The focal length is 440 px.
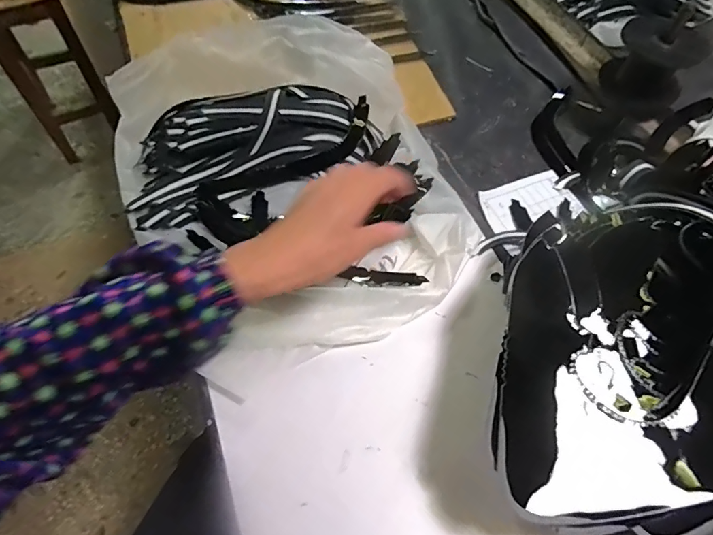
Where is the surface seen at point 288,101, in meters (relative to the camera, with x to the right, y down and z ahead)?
(-0.075, -0.186, 0.496)

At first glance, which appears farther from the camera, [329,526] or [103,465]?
[103,465]

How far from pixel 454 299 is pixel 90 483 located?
1.07 m

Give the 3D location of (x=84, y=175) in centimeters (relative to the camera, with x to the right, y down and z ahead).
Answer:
(-97.1, -32.6, 159.9)

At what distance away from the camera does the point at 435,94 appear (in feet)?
1.98

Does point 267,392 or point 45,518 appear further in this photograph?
point 45,518

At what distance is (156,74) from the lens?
0.54 meters

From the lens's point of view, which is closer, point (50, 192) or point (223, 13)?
point (223, 13)

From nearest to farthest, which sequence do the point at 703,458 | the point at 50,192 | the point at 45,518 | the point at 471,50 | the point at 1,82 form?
the point at 703,458
the point at 471,50
the point at 45,518
the point at 50,192
the point at 1,82

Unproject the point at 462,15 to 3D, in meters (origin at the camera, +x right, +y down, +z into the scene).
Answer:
(0.176, -0.417, 0.721)

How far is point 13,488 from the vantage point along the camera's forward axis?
267mm

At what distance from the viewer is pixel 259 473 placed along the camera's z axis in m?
0.37

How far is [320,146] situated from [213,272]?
273 mm

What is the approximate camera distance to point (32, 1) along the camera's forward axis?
1.28 m

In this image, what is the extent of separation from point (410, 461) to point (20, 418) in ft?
0.90

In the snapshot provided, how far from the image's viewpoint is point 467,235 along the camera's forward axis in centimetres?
45.9

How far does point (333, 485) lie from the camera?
361 millimetres

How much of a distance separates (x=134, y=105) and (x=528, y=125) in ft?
1.68

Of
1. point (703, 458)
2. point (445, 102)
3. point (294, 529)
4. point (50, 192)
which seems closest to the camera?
point (703, 458)

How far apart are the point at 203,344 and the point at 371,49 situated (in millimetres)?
447

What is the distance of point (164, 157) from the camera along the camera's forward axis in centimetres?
51.1

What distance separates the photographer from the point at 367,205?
33.2 cm

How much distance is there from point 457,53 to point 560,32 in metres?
0.15
